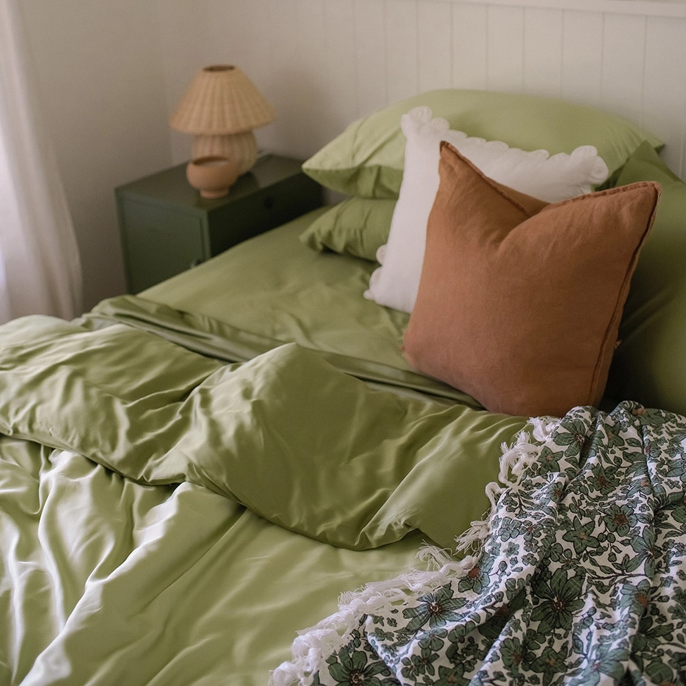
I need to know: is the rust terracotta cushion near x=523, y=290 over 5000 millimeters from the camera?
nope

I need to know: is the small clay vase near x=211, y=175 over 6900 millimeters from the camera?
nope

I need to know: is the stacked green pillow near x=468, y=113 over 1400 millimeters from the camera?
yep

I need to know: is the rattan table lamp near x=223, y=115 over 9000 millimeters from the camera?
nope

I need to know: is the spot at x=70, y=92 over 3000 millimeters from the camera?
yep

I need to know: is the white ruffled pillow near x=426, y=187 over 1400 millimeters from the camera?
yep

